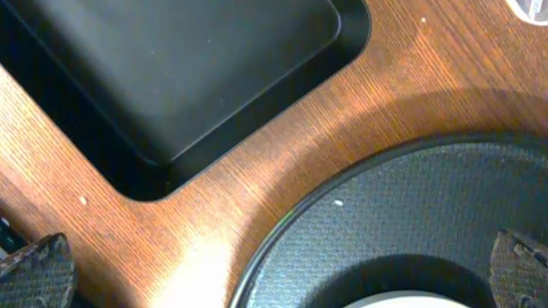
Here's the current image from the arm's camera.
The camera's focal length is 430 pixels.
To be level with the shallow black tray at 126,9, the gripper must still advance 21 centimeters.
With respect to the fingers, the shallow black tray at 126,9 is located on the left.
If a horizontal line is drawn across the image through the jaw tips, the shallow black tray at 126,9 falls above it.
